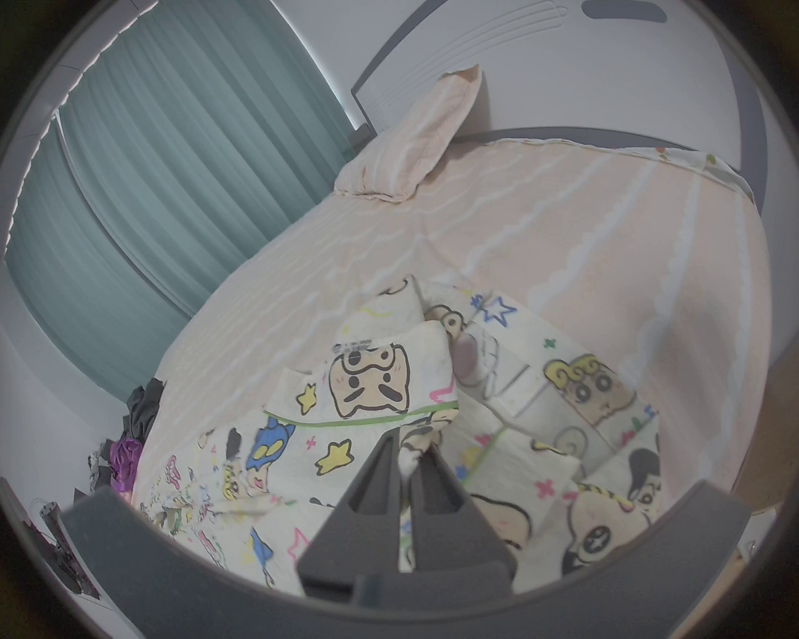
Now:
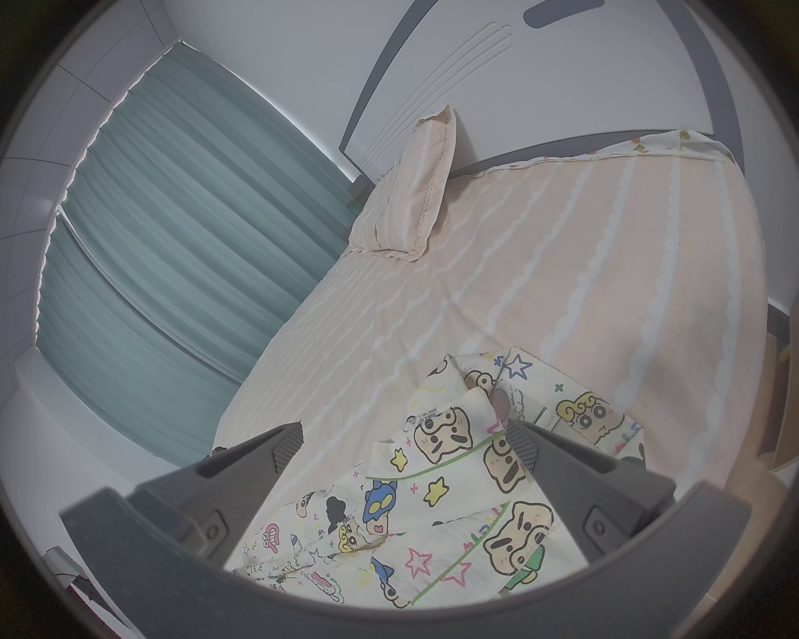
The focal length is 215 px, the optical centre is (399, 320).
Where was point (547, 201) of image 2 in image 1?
[556, 171]
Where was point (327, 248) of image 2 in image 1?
[311, 192]
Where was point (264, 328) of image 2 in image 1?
[227, 264]
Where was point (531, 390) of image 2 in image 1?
[511, 340]
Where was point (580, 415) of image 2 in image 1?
[576, 383]
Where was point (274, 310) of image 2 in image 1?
[241, 247]
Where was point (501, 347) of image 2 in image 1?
[478, 288]
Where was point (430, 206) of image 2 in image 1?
[429, 155]
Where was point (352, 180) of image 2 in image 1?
[355, 127]
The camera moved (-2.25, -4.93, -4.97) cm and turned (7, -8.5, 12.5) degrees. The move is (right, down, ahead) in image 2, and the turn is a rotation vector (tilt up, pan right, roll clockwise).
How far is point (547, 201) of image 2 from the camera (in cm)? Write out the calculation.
Same point in image 1: (556, 171)
Lens distortion: too large to triangulate
Depth ≈ 28.1 cm
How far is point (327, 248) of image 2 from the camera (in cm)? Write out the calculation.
Same point in image 1: (311, 192)
Lens distortion: too large to triangulate
Depth ≈ 149.7 cm
